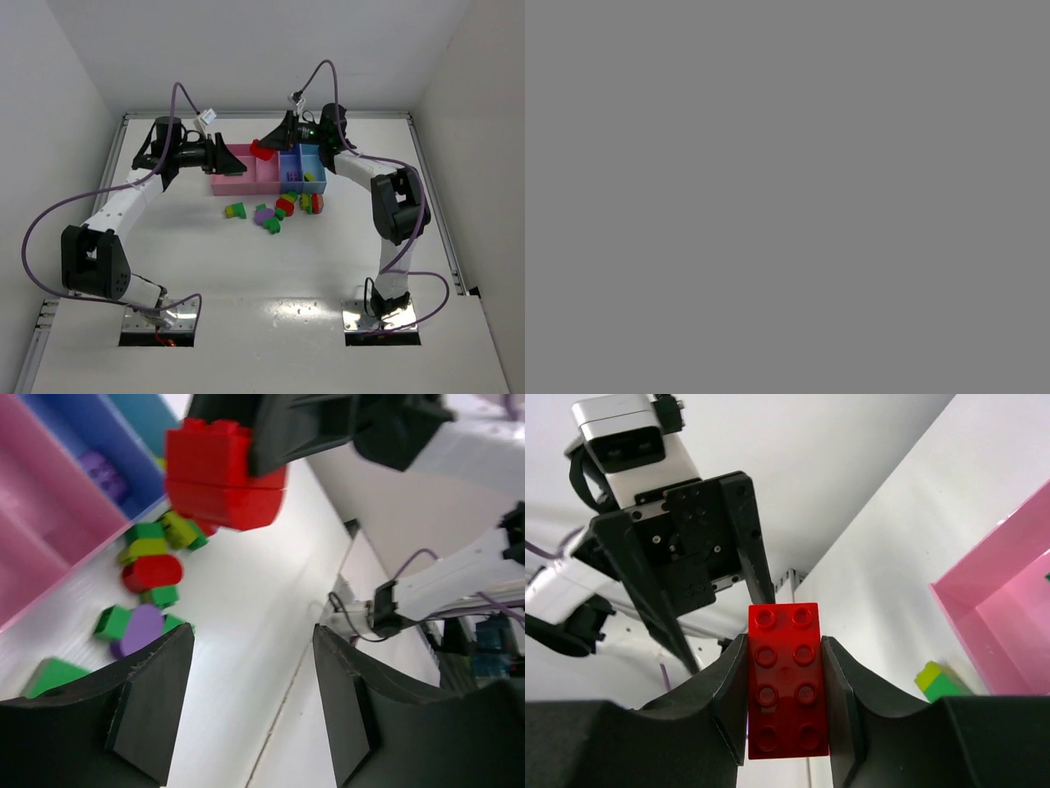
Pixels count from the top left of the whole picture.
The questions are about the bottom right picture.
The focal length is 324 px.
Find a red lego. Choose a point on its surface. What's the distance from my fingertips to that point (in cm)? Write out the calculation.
Where the fingertips would meet: at (787, 642), depth ≈ 14.9 cm
Red lego: at (787, 710), depth ≈ 12.7 cm
Forward = object depth - fingertip depth = 12.7 - 14.9 = -2.2 cm
Right of the fingertips ≈ 0.1 cm
Down from the fingertips ≈ 2.4 cm
Total distance = √(forward² + right² + down²) = √((-2.2)² + 0.1² + 2.4²) = 3.3 cm
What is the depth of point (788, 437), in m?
0.663
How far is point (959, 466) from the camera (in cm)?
46.9
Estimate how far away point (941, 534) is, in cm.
45.3
